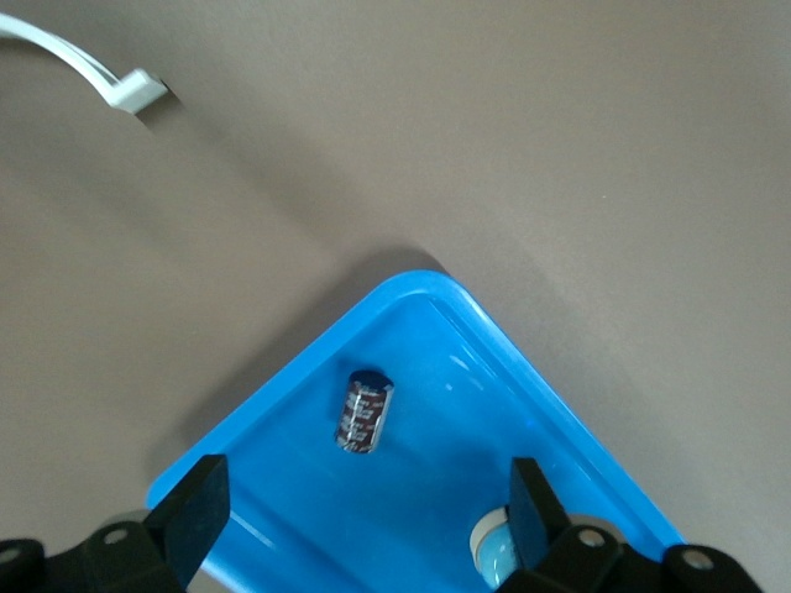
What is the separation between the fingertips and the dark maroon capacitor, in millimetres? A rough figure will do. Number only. 129
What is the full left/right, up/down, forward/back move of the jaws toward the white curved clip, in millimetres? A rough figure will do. 128 to the left; 162 up; 93 forward
